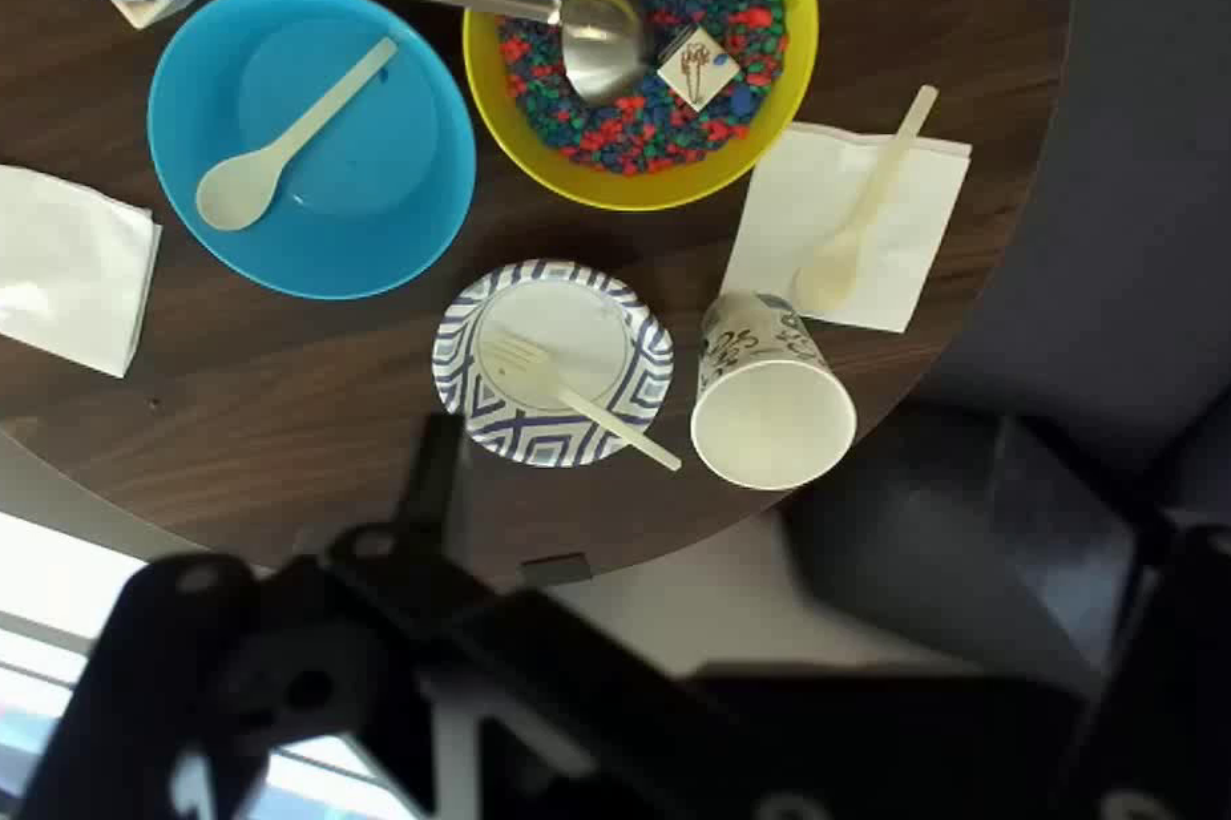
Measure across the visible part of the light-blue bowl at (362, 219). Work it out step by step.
True span ~ 17.6 cm
Opposite edges: (158, 64), (464, 216)
Span in the image = sqrt((464 - 158)**2 + (216 - 64)**2) = 342 px
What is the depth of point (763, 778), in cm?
7.2
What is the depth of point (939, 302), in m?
0.622
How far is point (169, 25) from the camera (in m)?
0.559
